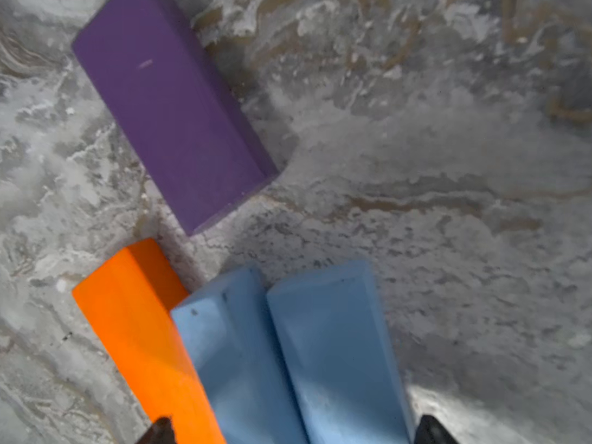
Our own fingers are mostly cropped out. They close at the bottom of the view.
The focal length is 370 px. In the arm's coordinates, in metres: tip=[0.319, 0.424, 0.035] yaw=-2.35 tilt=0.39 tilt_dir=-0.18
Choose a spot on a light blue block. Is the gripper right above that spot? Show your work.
Light blue block: at (326, 307)
Where the gripper would land: (302, 438)
Offset right in the picture ≈ 0.005 m
Offset up in the picture ≈ 0.033 m
Picture right, in the arm's axes = (cos(yaw), sin(yaw)) = (cos(-2.35), sin(-2.35)) = (-0.703, -0.711)
Picture up, in the arm's axes = (-sin(yaw), cos(yaw)) = (0.711, -0.703)
Move = offset right * picture right + offset up * picture up = 0.005 * (-0.703, -0.711) + 0.033 * (0.711, -0.703) = (0.020, -0.027) m
Goal = tip + move = (0.319, 0.424) + (0.020, -0.027) = (0.339, 0.397) m
Length of the move = sqrt(0.020^2 + (-0.027)^2) = 0.034 m
Lined up (within 0.02 m)? 0.034 >= 0.02, so no
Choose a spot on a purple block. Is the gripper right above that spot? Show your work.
Purple block: at (145, 60)
Where the gripper would land: (302, 438)
Offset right in the picture ≈ -0.043 m
Offset up in the picture ≈ 0.091 m
Picture right, in the arm's axes = (cos(yaw), sin(yaw)) = (cos(-2.35), sin(-2.35)) = (-0.703, -0.711)
Picture up, in the arm's axes = (-sin(yaw), cos(yaw)) = (0.711, -0.703)
Move = offset right * picture right + offset up * picture up = -0.043 * (-0.703, -0.711) + 0.091 * (0.711, -0.703) = (0.095, -0.033) m
Goal = tip + move = (0.319, 0.424) + (0.095, -0.033) = (0.414, 0.391) m
Length of the move = sqrt(0.095^2 + (-0.033)^2) = 0.101 m
Lined up (within 0.02 m)? 0.101 >= 0.02, so no
